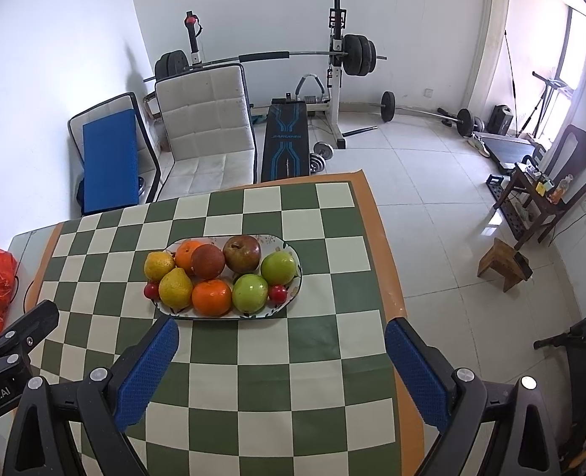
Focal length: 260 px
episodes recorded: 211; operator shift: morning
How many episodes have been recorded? 211 episodes have been recorded.
Depth estimate for the brown-red apple seen at (241, 252), please. (Unit: inches) 15.7
Has the spot at pixel (111, 300) got more than 34 inches of space between it and the camera? Write 1 for yes and 0 for no. 0
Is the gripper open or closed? Wide open
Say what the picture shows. An oval dish of mixed fruit sits on a green and cream checkered table, with robot gripper fingers in front and exercise equipment in the background.
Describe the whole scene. Dark gripper parts with blue fingers reach in from the bottom of the view over a checkered table with a brown edge, where an oval dish holds red, orange, yellow and green fruit. Behind the table are pale chairs, a weight bench and barbells on a light tiled floor. A small wooden stool and a dark chair stand off to the right.
How far off is the oval patterned plate seen at (279, 241) from whoever took this picture? (Unit: inches) 17.9
